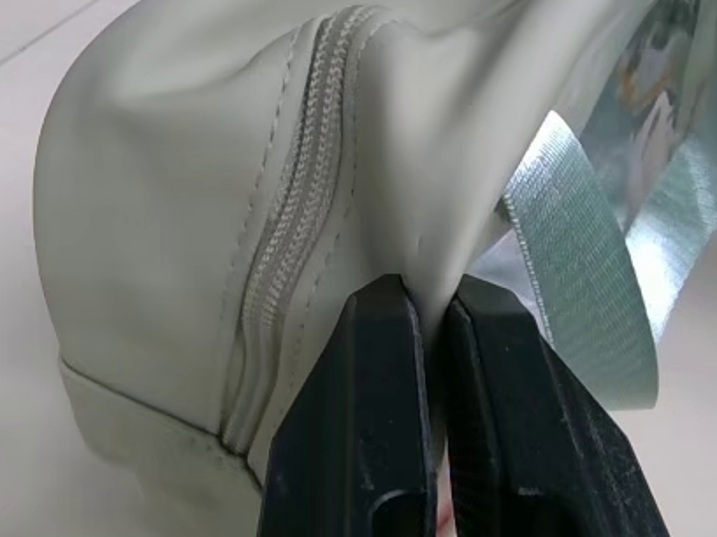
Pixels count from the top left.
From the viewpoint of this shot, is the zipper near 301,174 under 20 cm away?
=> yes
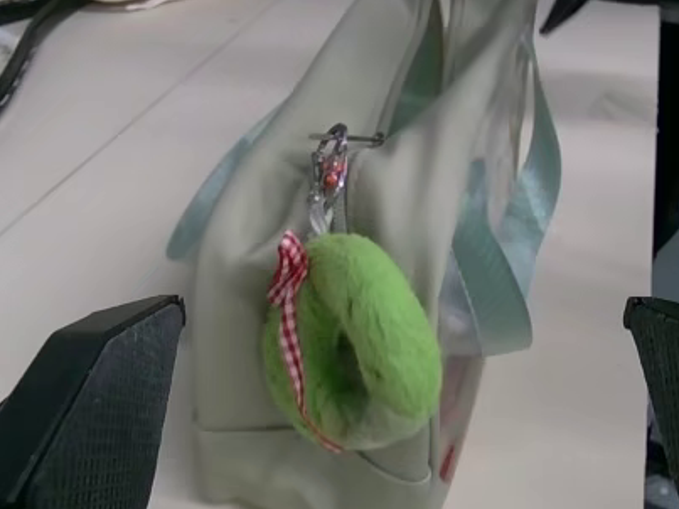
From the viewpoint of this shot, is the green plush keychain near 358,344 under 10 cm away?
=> no
